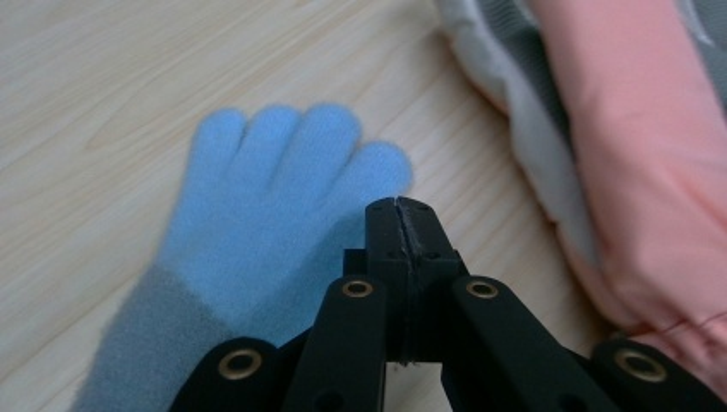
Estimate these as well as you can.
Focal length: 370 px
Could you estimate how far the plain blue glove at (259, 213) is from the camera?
Around 12.1 cm
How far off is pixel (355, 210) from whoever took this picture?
Around 12.4 cm
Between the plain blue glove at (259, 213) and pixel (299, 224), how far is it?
Around 1.3 cm
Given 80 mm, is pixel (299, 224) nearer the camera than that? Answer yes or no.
No
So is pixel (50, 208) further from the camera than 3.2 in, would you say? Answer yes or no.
Yes
